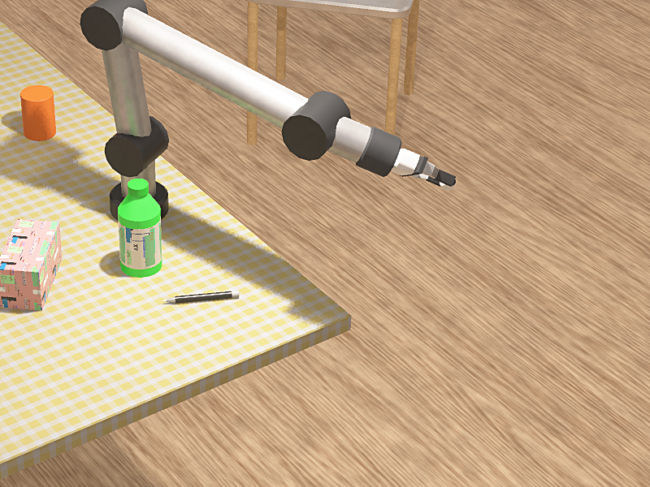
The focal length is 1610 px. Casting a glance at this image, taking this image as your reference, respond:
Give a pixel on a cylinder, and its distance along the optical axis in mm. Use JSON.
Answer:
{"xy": [38, 113], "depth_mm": 2684}

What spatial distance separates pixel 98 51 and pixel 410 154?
9.192 feet

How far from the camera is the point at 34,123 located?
2.69 metres

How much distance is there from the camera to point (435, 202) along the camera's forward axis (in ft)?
13.86

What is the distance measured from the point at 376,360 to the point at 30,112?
1.26 metres

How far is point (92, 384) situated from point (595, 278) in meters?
2.02

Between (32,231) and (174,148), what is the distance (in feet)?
6.71

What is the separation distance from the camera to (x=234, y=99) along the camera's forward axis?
2.26 metres

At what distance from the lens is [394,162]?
2.21 metres

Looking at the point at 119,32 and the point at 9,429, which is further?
the point at 119,32

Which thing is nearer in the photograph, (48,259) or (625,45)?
(48,259)

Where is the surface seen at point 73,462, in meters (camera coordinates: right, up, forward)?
(-0.525, -0.457, 3.365)

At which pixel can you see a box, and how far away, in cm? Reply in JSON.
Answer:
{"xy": [29, 264], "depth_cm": 230.5}

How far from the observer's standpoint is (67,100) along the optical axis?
2.83m

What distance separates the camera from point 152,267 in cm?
240.2

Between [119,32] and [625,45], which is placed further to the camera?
[625,45]

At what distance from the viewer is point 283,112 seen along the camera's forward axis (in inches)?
87.18

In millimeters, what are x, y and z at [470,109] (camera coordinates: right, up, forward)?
(417, 386, 4635)

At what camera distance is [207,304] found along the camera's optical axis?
2354 millimetres
